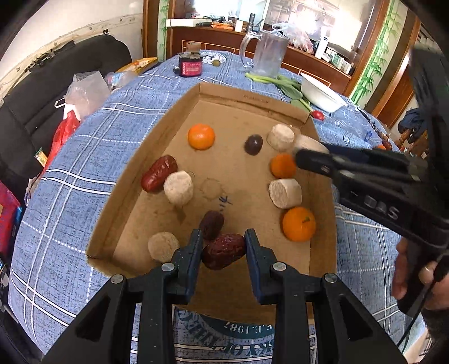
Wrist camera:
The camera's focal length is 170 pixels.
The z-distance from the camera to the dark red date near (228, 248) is 10.2 centimeters.
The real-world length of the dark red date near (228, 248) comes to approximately 3.0 centimeters.
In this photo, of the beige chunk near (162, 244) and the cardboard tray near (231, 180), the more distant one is the cardboard tray.
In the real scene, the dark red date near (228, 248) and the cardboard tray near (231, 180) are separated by 10.3 centimeters, point to point.
